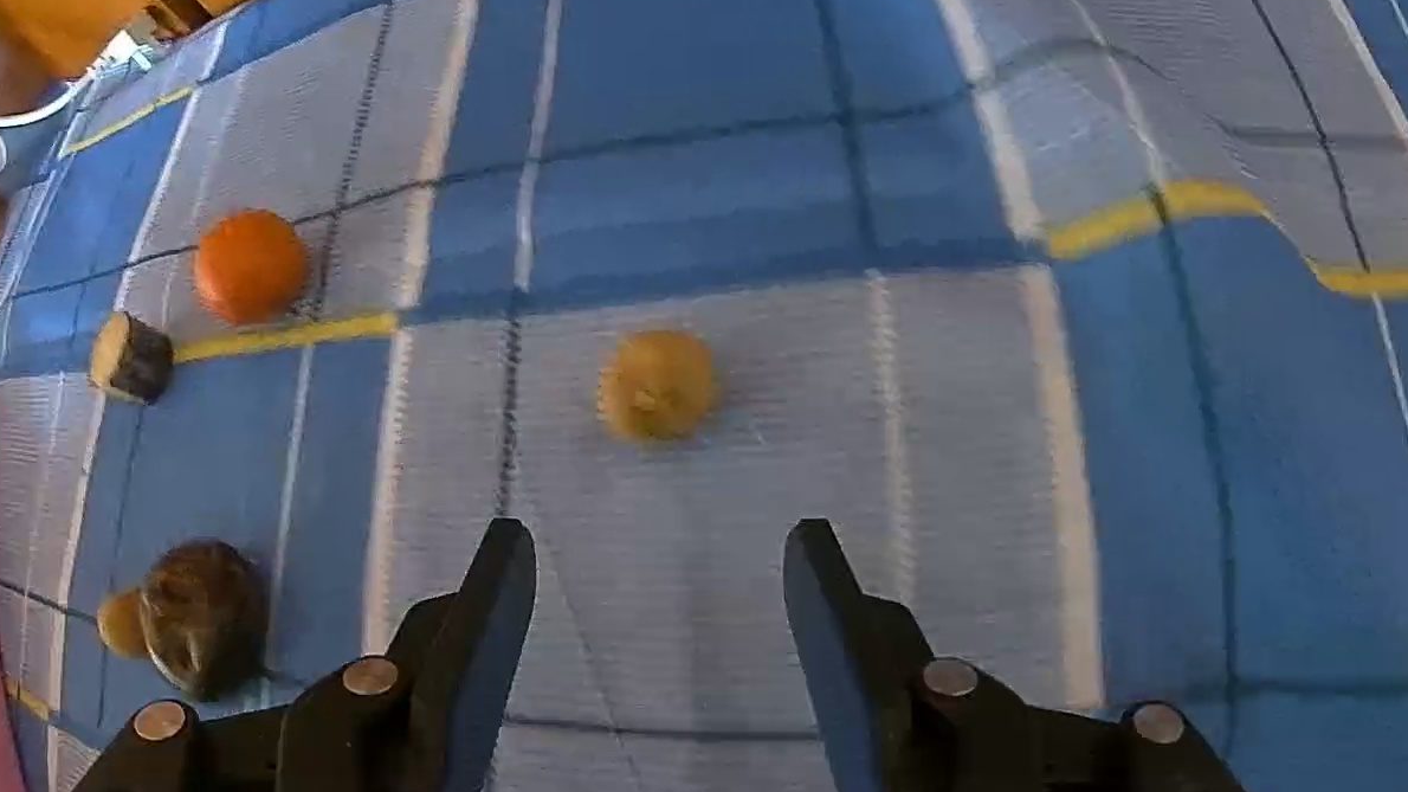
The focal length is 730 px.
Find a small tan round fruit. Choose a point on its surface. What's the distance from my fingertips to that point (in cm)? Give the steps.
Where the fingertips would meet: pixel (665, 543), depth: about 12.9 cm
Small tan round fruit: pixel (657, 384), depth: about 15.3 cm
Forward = object depth - fingertip depth = 15.3 - 12.9 = 2.4 cm
Right of the fingertips: about -0.2 cm
Down from the fingertips: about -2.8 cm
Total distance = sqrt(forward^2 + right^2 + down^2) = sqrt(2.4^2 + (-0.2)^2 + (-2.8)^2) = 3.7 cm
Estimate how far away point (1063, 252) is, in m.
0.15
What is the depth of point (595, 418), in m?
0.17
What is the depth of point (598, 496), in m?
0.17
